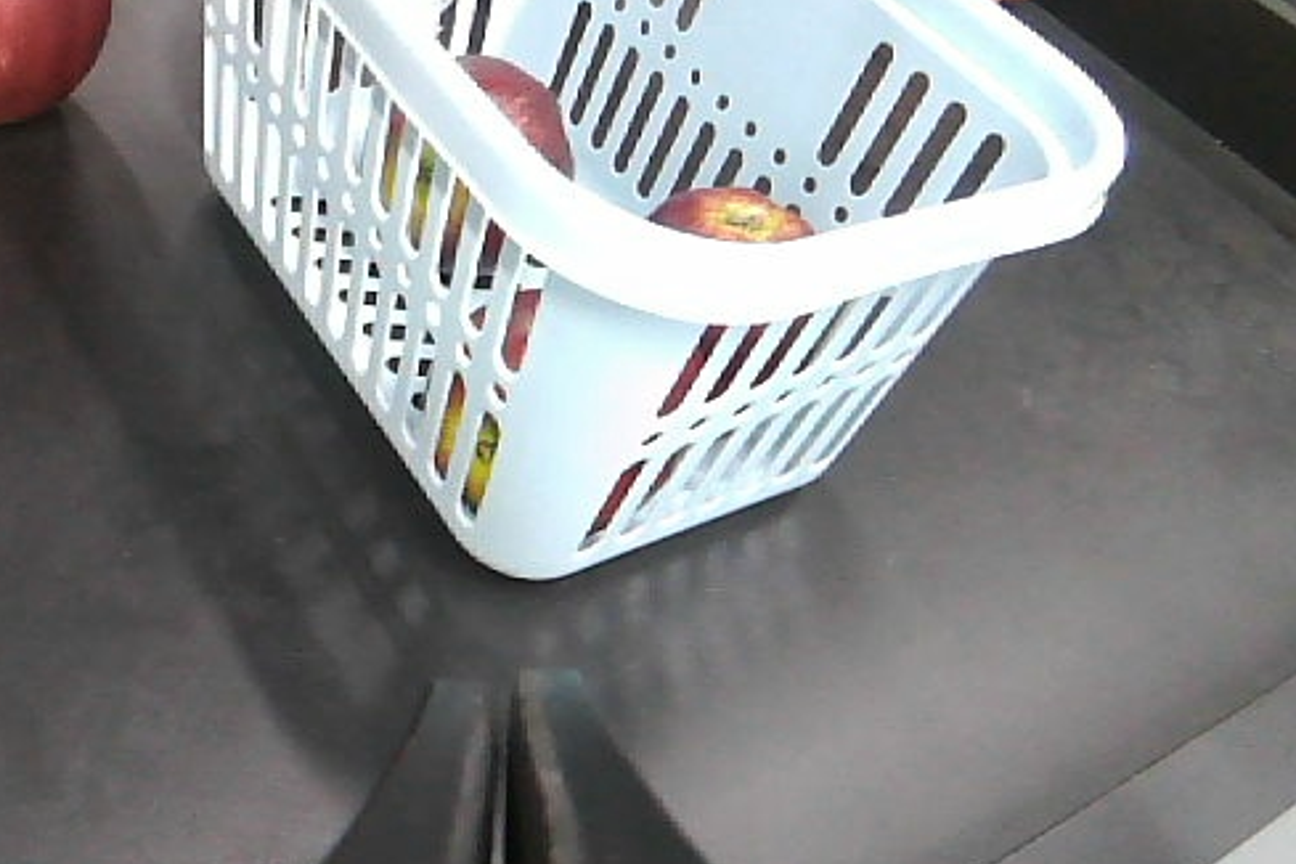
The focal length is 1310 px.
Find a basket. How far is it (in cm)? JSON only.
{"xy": [743, 30], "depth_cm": 45.6}
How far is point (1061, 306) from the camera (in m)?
0.576
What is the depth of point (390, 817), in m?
0.090
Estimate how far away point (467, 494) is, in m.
0.381
